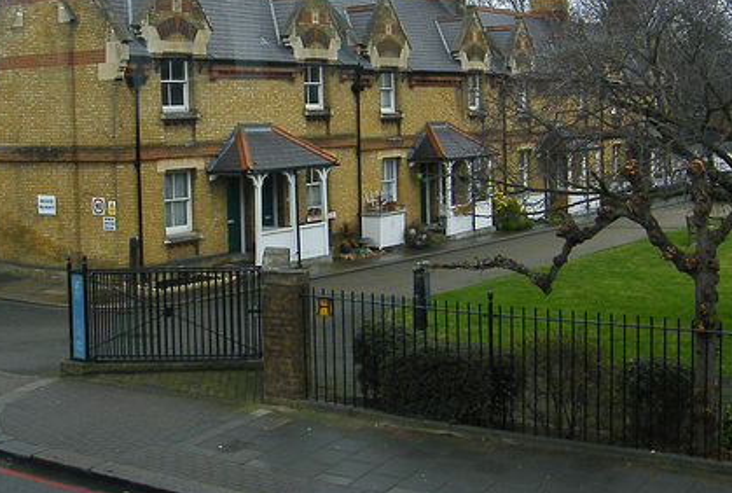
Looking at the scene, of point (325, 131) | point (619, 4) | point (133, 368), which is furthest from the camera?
point (325, 131)

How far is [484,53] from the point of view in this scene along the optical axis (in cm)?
3462

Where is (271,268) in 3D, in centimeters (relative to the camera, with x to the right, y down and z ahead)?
(-125, 28, 1324)

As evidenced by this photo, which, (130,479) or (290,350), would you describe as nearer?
(130,479)

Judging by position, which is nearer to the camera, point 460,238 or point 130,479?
point 130,479

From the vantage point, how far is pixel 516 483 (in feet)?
32.6

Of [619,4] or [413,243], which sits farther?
[413,243]

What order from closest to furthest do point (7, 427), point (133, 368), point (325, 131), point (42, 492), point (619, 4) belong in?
point (42, 492)
point (7, 427)
point (133, 368)
point (619, 4)
point (325, 131)

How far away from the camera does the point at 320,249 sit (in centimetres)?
2722

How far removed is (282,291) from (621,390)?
4.25 metres

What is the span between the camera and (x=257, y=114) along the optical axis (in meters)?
26.0

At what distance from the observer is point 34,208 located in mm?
23902

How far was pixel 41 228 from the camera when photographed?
2382 centimetres

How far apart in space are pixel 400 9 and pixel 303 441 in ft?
83.0

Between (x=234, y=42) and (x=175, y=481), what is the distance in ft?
56.6

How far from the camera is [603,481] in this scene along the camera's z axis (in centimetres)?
988

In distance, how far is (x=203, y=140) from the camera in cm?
2448

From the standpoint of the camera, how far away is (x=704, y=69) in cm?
1399

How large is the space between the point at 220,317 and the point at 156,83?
8.58 m

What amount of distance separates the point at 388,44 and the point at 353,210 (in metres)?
5.28

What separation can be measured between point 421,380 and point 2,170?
16240mm

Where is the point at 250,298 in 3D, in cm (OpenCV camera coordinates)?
(-174, 77, 1514)

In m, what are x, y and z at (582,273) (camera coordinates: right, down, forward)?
(4.96, 0.60, 23.47)
